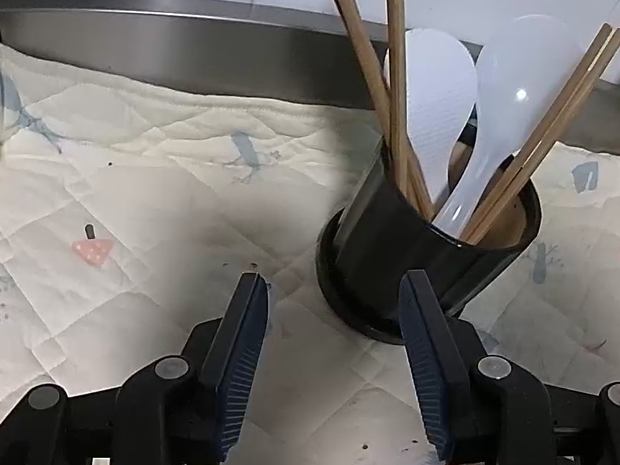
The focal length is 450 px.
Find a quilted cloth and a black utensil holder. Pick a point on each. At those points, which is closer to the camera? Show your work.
Quilted cloth: at (98, 218), depth ≈ 26.9 cm
Black utensil holder: at (377, 237), depth ≈ 23.4 cm
Depths: 23.4 < 26.9
Closer to the camera: black utensil holder
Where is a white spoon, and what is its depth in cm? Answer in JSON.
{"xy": [530, 58], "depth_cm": 25.2}
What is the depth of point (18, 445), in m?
0.052
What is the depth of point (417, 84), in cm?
24.9
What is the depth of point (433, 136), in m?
0.266
